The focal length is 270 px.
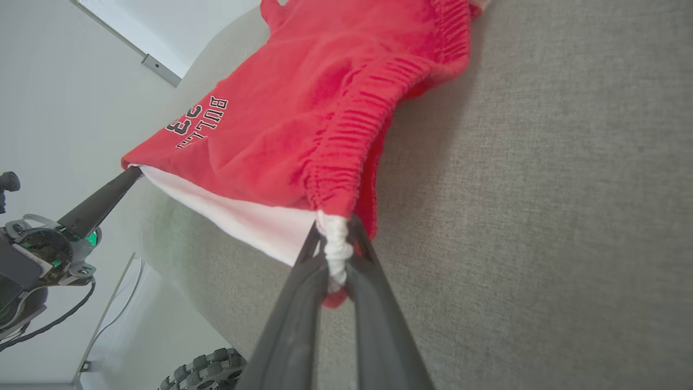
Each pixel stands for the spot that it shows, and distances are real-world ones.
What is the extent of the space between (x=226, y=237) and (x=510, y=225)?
0.213 m

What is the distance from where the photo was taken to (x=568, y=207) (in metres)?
0.107

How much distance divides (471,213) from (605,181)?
0.169ft

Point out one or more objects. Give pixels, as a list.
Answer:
- garment (302,124)

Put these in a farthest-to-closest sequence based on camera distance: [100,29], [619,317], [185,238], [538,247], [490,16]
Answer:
[100,29]
[185,238]
[490,16]
[538,247]
[619,317]

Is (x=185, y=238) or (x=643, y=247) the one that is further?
(x=185, y=238)

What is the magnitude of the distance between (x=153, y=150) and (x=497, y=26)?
12.21 inches

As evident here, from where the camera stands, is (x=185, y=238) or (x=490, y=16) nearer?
(x=490, y=16)

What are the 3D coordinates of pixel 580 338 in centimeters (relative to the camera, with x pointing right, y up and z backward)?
(8.3, -4.4, -9.1)

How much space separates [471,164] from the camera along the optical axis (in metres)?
0.136

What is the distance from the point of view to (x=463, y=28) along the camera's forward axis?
0.156m

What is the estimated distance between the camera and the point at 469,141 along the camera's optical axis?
0.141 metres

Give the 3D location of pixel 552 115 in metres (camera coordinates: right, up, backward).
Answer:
(0.097, 0.047, -0.124)

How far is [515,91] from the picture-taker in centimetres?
13.8

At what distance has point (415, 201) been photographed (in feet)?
0.475

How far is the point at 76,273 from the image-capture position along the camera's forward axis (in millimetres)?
249

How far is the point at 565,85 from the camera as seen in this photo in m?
0.126

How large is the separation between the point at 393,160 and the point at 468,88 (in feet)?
0.193
